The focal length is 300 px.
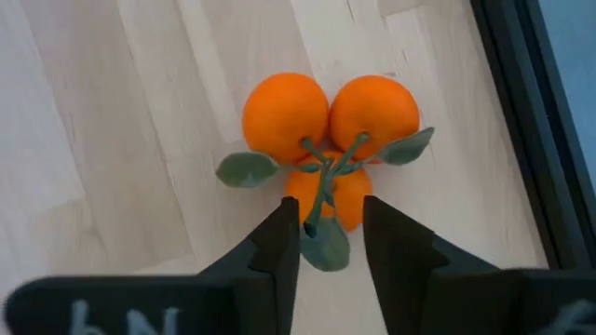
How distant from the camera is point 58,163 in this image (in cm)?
16.7

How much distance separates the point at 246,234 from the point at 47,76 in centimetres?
14.2

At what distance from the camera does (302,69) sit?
17.3 cm

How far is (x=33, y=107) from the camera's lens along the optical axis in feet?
0.547

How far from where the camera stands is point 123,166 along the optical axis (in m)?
0.168

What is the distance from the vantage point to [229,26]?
6.76 inches

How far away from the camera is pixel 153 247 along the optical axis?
0.169 m

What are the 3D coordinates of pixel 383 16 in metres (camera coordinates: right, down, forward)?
(0.051, -0.088, 0.175)

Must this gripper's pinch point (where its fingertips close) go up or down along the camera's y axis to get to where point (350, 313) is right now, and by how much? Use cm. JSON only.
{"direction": "down", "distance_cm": 6.6}

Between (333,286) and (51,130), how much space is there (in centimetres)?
18.2

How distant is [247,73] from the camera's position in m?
0.172

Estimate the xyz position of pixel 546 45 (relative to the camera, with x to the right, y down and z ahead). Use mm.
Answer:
(139, -67, 165)

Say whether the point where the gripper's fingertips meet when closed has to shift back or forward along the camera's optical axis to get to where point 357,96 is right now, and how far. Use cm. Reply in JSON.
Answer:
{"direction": "forward", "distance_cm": 3.2}

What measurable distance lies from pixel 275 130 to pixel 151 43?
9.5 cm

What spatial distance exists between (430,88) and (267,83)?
9.8 centimetres

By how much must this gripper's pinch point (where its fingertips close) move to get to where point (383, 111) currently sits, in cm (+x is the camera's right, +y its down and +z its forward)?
(3.0, -4.4, 3.0)

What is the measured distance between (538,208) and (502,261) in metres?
0.037

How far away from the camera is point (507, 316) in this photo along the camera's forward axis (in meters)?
0.042

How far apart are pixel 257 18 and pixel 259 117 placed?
0.230ft

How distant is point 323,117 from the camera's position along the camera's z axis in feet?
0.481

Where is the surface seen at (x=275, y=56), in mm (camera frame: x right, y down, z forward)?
(-12, -63, 173)

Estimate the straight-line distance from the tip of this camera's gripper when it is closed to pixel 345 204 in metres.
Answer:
0.037
